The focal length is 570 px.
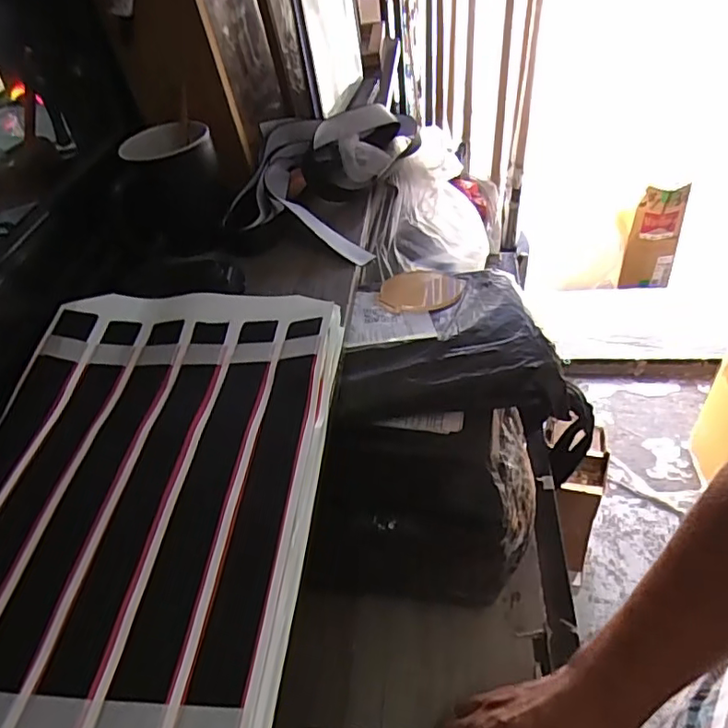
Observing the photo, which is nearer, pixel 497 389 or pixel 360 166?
pixel 497 389

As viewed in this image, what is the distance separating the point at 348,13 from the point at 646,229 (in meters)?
2.031

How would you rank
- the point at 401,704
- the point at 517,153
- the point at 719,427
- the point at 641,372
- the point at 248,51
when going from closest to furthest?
the point at 401,704 < the point at 248,51 < the point at 517,153 < the point at 719,427 < the point at 641,372

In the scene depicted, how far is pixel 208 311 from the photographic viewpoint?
424 millimetres

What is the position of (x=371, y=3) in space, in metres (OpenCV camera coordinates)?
(0.014, -0.659, 1.043)

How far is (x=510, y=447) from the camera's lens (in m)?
0.542

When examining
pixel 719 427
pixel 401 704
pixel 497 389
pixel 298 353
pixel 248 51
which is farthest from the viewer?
pixel 719 427

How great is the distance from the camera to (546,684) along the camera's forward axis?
1.415 feet

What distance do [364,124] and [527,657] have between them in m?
0.557

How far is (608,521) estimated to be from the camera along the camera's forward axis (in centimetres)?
148.7

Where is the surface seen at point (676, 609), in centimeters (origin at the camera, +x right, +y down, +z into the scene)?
(20.5, 16.1, 37.4)

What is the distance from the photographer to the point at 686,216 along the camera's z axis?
2453 mm

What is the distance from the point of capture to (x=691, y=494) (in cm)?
151.3

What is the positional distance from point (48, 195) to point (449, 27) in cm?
113.0

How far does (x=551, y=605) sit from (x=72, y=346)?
0.497 m

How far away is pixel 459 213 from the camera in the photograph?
2.242 feet

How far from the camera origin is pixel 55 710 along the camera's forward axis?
0.246m

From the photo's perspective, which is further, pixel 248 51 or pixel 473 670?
pixel 248 51

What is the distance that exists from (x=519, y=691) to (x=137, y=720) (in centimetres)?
31.5

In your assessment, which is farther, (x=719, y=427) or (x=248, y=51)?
(x=719, y=427)

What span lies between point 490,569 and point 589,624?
993 mm

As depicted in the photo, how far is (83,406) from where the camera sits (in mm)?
401

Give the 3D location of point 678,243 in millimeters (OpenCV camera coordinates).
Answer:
(1406, -537, 2551)
